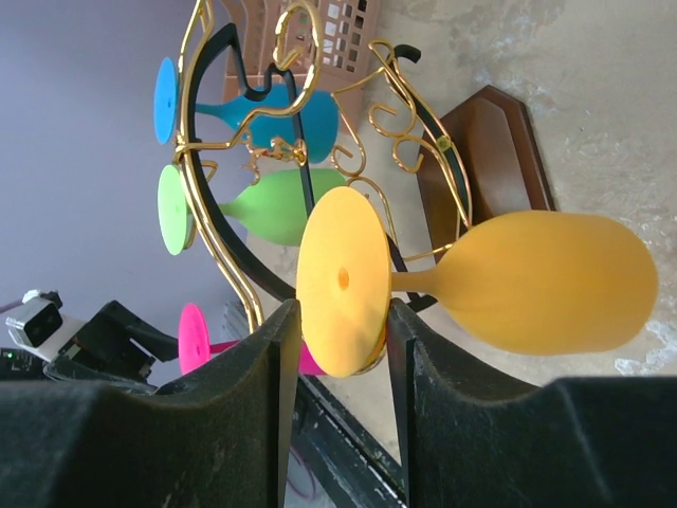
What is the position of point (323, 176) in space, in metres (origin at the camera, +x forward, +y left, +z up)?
(0.415, 0.022, 0.083)

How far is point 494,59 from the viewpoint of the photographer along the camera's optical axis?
0.407 meters

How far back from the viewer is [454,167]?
41.0 cm

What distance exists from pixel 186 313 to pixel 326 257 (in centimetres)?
19.9

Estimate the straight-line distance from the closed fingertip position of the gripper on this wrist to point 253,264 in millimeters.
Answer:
126

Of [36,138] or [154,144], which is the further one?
[154,144]

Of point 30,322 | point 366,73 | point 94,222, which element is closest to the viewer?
point 30,322

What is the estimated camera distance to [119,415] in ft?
0.124

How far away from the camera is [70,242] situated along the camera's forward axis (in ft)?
2.507

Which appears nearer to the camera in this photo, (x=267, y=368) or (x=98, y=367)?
(x=267, y=368)

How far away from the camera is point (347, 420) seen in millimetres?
611

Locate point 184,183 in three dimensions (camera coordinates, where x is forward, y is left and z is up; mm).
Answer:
(260, 101, 48)

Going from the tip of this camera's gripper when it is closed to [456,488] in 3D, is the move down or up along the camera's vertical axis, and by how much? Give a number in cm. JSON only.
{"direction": "down", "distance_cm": 2.1}

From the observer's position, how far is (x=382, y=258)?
0.480 ft

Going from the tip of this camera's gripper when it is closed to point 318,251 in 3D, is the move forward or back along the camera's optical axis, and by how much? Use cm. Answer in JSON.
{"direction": "forward", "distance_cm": 3.5}

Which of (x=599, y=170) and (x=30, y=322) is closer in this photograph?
(x=599, y=170)

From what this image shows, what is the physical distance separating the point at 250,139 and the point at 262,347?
0.228m

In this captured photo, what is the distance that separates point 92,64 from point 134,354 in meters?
0.517

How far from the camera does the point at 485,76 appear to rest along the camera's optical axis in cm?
41.6

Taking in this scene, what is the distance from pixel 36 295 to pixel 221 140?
1.640 feet

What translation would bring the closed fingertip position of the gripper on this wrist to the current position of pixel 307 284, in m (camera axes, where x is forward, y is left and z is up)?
(0.040, 0.016, 0.005)

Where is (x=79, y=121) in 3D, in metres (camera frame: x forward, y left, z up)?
(0.715, 0.463, 0.241)

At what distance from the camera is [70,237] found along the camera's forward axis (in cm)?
76.2

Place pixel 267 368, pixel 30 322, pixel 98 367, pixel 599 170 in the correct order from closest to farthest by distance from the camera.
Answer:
pixel 267 368, pixel 599 170, pixel 30 322, pixel 98 367

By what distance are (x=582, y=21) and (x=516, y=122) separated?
90mm

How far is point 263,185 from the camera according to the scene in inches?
15.20

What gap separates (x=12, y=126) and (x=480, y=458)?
865 mm
